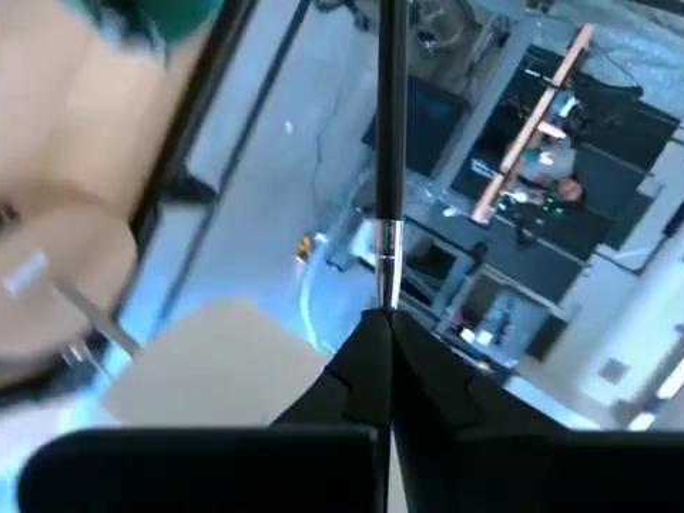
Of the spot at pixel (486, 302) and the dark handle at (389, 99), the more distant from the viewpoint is the spot at pixel (486, 302).
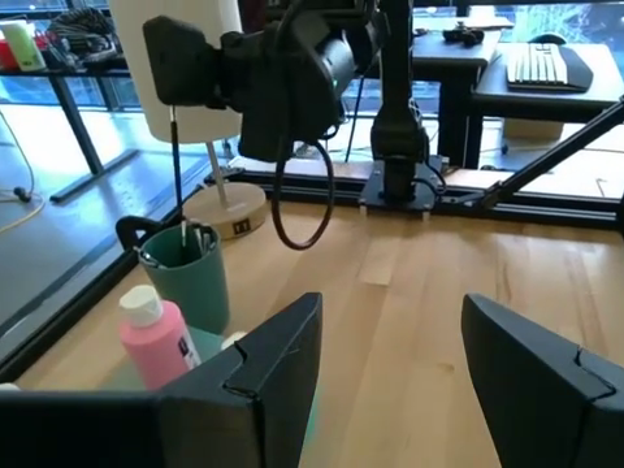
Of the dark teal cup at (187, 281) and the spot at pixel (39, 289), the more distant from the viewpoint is the spot at pixel (39, 289).
